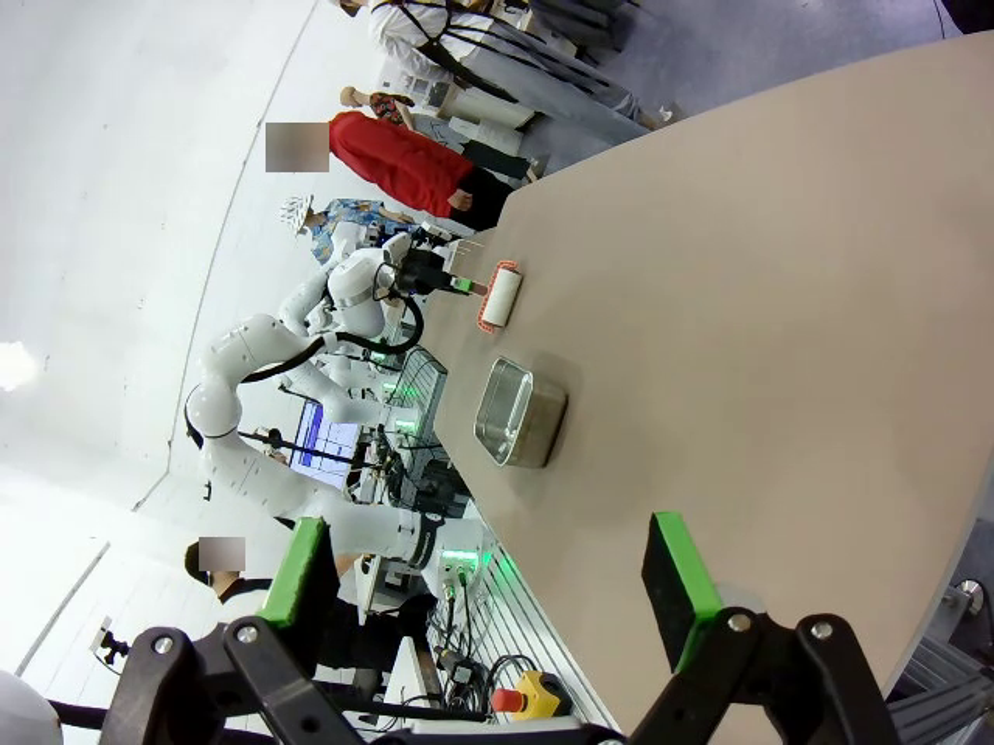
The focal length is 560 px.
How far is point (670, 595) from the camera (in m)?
0.12
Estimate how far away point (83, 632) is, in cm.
239.8
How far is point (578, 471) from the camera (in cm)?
63.0
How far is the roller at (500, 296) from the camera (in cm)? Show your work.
True size ≈ 14.3 cm
Edges: (487, 332), (513, 261)
Size in the image = sqrt((513 - 487)^2 + (332 - 261)^2) = 76 px
Distance = focal length * true size / size in the image = 560 * 14.3 / 76 = 105.4 cm
